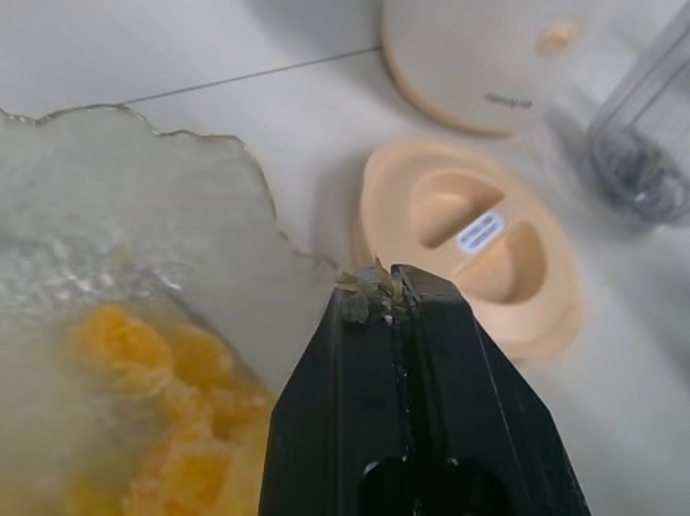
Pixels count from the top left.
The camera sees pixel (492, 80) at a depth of 346 millimeters.
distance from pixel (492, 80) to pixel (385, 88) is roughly 68 millimeters
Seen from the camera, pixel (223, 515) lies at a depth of 169 millimeters.
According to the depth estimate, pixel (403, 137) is 351 millimeters from the camera.
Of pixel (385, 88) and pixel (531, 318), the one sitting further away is pixel (385, 88).
